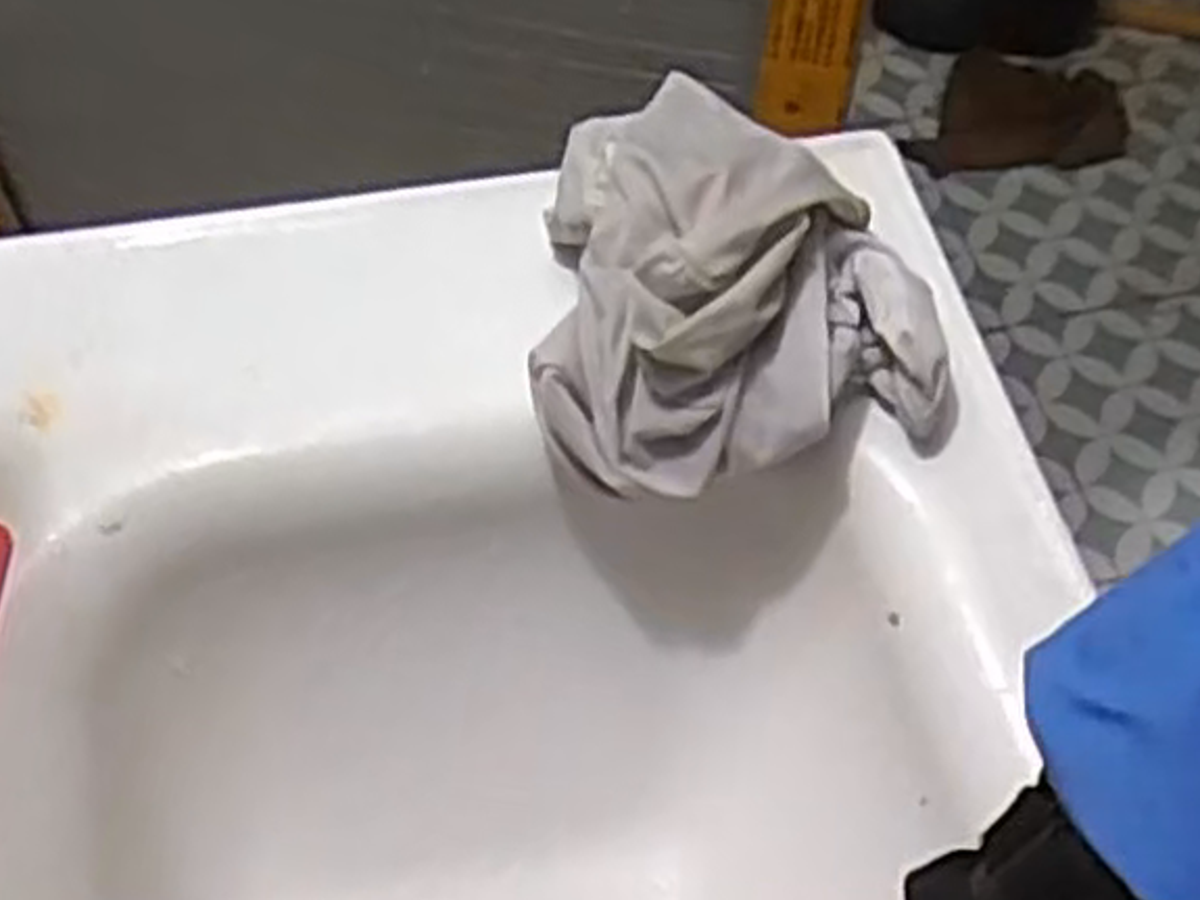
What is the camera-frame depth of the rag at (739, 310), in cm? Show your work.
Opposite edges: (527, 369), (951, 369)
True size parallel to the image plane ≈ 15.7 cm
Apparent size = 951 - 527 = 424 px
Focal length ≈ 1520 px
Distance = focal length × true size / apparent size = 1520 × 15.7 / 424 = 56.3 cm
